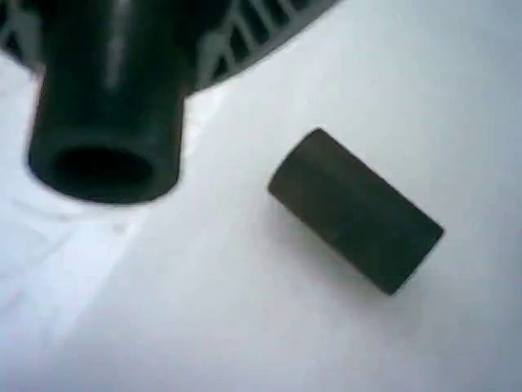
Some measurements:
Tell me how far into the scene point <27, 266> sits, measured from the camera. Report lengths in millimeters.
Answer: 228mm.
